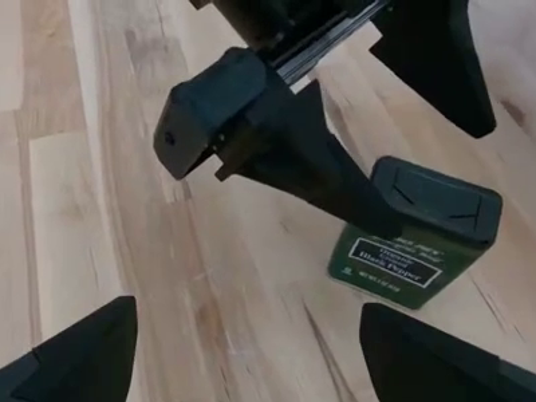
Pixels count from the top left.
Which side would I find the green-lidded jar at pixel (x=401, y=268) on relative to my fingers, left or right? Right
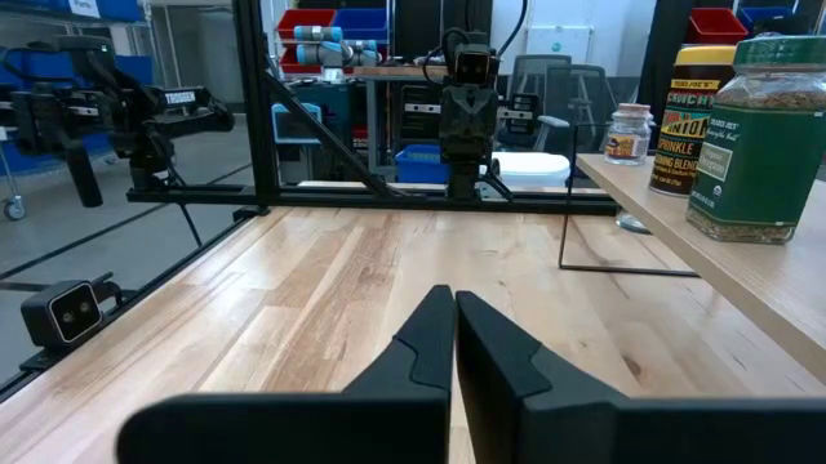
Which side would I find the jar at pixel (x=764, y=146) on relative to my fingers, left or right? Right
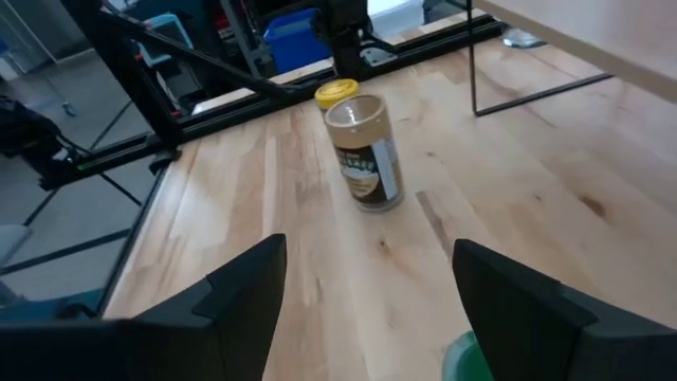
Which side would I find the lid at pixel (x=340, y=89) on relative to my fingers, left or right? Left
